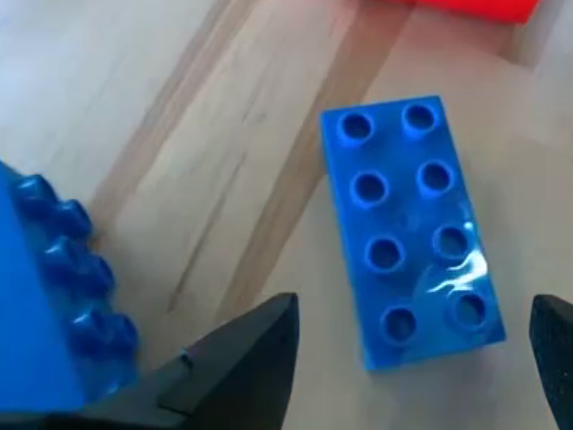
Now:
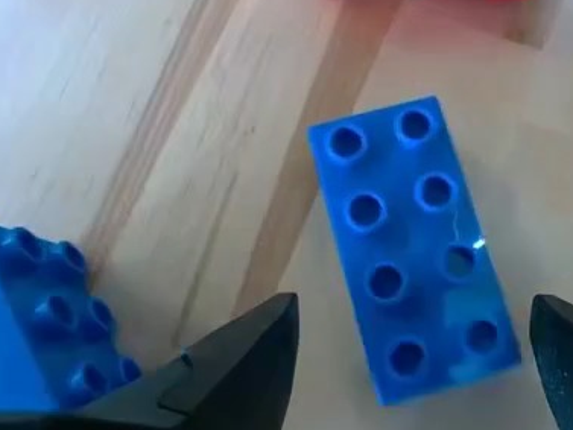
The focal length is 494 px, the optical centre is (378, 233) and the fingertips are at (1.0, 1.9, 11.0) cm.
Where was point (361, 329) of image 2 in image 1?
[357, 296]
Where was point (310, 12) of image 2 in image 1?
[327, 16]
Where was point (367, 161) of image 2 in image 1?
[374, 145]
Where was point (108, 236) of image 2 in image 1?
[114, 203]
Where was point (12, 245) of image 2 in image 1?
[32, 188]
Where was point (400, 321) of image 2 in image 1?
[395, 290]
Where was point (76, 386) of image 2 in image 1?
[81, 326]
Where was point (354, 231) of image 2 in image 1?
[358, 205]
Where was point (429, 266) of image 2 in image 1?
[425, 243]
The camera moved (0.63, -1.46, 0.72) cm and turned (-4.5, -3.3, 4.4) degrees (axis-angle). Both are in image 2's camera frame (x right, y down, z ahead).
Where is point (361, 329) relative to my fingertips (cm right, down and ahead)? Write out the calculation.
In image 1: (357, 296)
Lens distortion: small
Corrected for the turn = (357, 296) rotated by (4.5, 3.3, -4.4) degrees = (389, 257)
Shift in y = 257 - 329 = -72 px
Pixels from centre = 257 - 233 = 24 px
Depth = (focal length × move down - pixels from centre × move ahead) / shift = (494 × (-1.46) - 24 × 0.72) / (-72) = (-721.24 - 17.28) / (-72) = -738.52 / (-72) = 10.3 cm
Right of the camera = (x - centre x) × depth / focal length = (361 - 378) × 10.3 / 494 = -0.4 cm
Down from the camera = (y - centre y) × depth / focal length = (329 - 233) × 10.3 / 494 = 2.0 cm
Offset = (right, down, depth) - fingertips = (-0.4, 2.0, 10.3) - (1.0, 1.9, 11.0) = (-1.4, 0.1, -0.7) cm
Between the fingers? yes
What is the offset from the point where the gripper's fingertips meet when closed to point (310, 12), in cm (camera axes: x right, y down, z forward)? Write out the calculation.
In image 1: (327, 16)
Lens distortion: small
Corrected for the turn = (327, 16) rotated by (4.5, 3.3, -4.4) degrees = (336, -27)
Shift in y = -27 - 12 = -39 px
Pixels from centre = -27 - 233 = -260 px
Depth = (focal length × move down - pixels from centre × move ahead) / shift = (494 × (-1.46) - (-260) × 0.72) / (-39) = (-721.24 - (-187.2)) / (-39) = -534.04 / (-39) = 13.7 cm
Right of the camera = (x - centre x) × depth / focal length = (310 - 378) × 13.7 / 494 = -1.9 cm
Down from the camera = (y - centre y) × depth / focal length = (12 - 233) × 13.7 / 494 = -6.1 cm
Offset = (right, down, depth) - fingertips = (-1.9, -6.1, 13.7) - (1.0, 1.9, 11.0) = (-2.9, -8.0, 2.7) cm
Between the fingers? no
